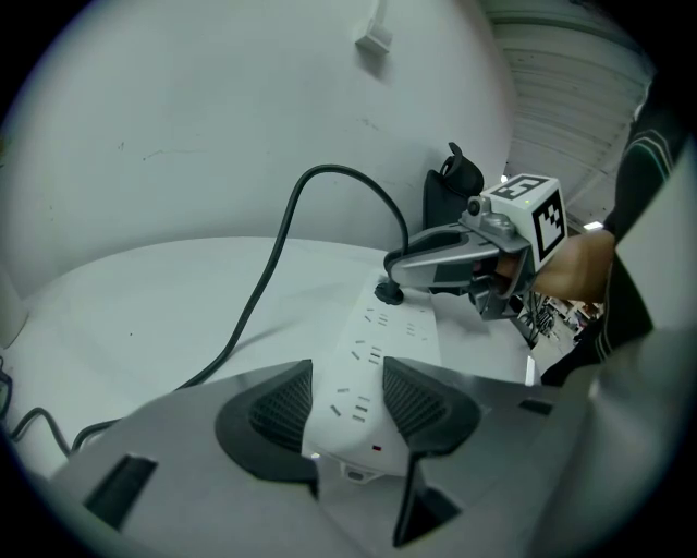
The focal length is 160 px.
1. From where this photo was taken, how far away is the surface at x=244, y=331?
0.148 m
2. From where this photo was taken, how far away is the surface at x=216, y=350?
0.123 m
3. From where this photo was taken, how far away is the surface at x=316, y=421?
0.081 m
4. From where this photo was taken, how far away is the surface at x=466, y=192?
0.610 m
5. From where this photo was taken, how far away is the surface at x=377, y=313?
0.189 m
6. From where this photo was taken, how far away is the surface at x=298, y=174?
0.352 m
